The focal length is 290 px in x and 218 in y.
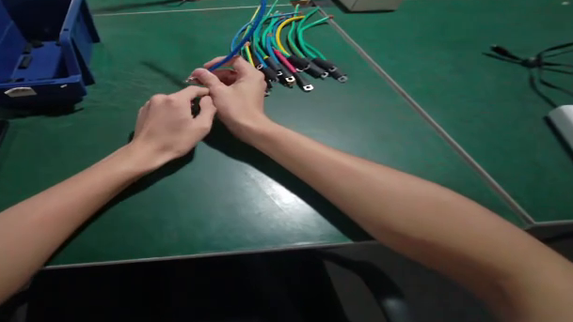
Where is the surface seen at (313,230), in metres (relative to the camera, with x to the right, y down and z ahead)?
(0.021, 0.086, 0.322)

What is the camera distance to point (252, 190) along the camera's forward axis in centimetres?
32.8

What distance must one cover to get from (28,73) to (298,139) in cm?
44.5

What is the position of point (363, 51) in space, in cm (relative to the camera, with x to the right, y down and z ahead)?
(13.2, -25.5, 54.8)

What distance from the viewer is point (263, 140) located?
1.046ft

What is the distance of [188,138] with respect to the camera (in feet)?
0.94

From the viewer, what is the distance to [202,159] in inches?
13.07

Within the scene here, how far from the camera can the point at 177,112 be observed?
276 mm

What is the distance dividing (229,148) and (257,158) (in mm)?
36

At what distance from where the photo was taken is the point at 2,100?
30.4 centimetres

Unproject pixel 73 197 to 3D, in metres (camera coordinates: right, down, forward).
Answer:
(-0.179, 0.047, 0.220)

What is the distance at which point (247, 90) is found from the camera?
32.7cm

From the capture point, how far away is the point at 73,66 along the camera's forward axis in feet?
0.93

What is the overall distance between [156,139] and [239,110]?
0.10 meters

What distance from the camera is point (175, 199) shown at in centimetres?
29.9
